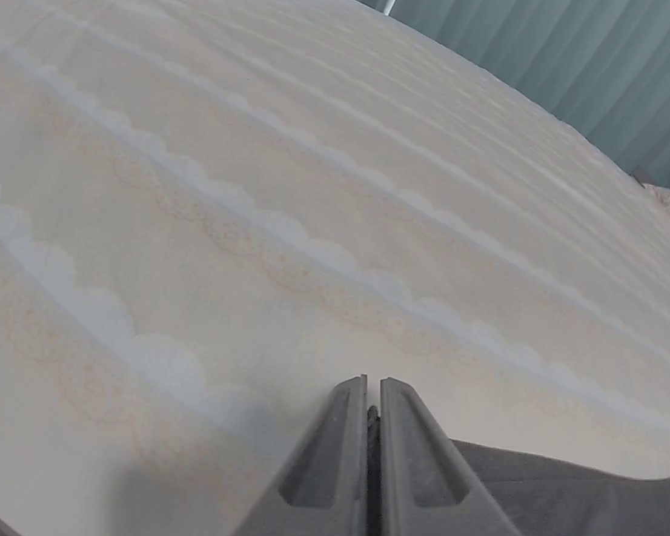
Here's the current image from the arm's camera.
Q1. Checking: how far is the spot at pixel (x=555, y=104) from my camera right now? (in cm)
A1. 105.0

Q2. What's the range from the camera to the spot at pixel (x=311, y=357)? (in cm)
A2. 11.6

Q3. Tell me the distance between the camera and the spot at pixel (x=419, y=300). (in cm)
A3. 15.0

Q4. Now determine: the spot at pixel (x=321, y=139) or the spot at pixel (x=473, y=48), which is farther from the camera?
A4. spot at pixel (x=473, y=48)

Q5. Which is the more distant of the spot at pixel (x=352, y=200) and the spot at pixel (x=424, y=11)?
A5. spot at pixel (x=424, y=11)

